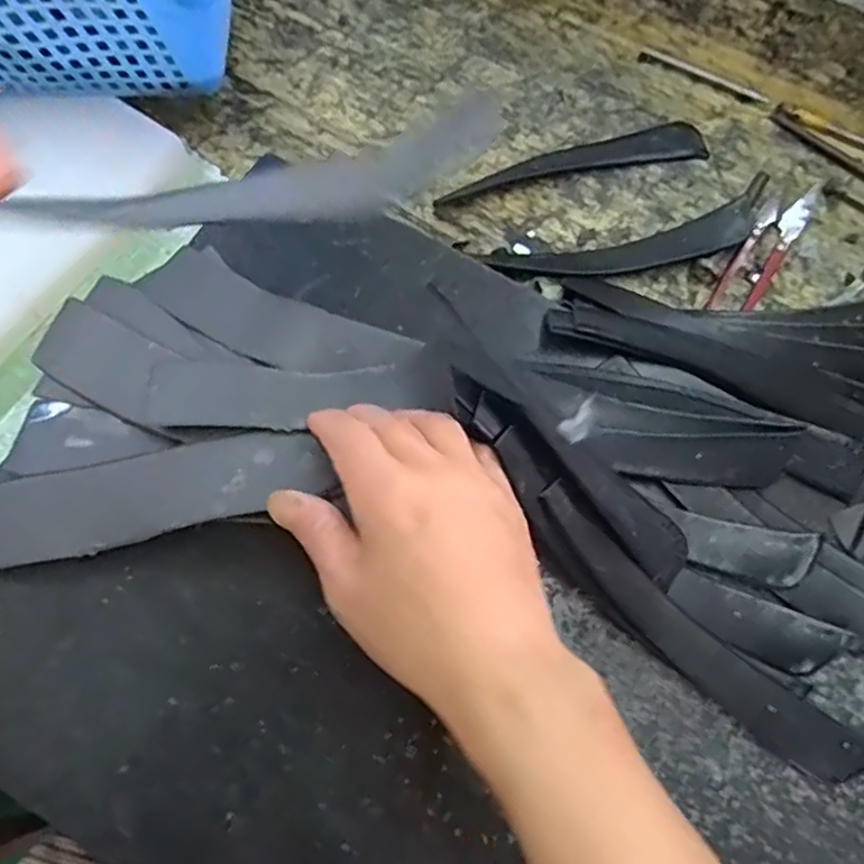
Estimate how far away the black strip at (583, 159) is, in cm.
39.7
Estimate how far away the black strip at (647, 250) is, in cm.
37.4
